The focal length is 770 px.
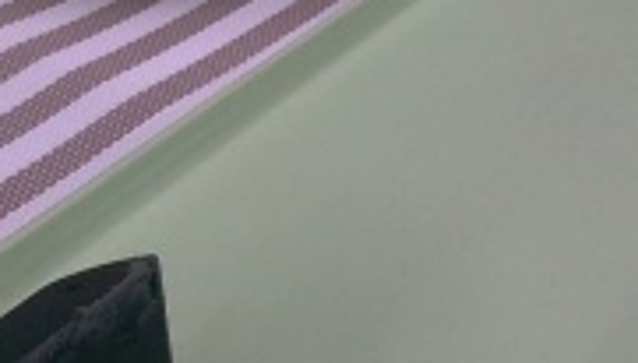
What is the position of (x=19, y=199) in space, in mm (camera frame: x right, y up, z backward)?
(-78, -5, -224)

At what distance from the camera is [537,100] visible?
24.2 cm

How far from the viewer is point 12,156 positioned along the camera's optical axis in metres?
0.235

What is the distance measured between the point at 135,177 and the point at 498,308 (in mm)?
101

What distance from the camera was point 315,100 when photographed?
0.800ft

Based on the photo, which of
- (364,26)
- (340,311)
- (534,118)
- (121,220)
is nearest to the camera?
(340,311)

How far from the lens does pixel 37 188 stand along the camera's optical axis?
22.6 cm

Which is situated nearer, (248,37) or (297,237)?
(297,237)

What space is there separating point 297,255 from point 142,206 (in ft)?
0.144

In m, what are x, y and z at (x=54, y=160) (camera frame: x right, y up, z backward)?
(-0.072, 0.005, -0.233)

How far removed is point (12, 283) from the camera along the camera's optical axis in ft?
0.639

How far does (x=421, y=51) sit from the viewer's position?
0.260 meters

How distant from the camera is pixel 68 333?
7.5cm

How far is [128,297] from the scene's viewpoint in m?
0.083

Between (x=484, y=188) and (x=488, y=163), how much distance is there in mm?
10

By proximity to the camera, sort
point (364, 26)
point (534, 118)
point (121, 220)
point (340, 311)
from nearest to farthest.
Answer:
point (340, 311)
point (121, 220)
point (534, 118)
point (364, 26)

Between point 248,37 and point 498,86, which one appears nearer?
point 498,86

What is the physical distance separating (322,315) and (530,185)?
0.240 ft

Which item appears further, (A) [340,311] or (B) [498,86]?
(B) [498,86]

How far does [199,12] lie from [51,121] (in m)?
0.066

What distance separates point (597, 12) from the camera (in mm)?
276

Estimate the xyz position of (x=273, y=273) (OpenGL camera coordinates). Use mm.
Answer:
(-11, -23, -199)

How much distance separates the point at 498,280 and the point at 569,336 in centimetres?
2.4
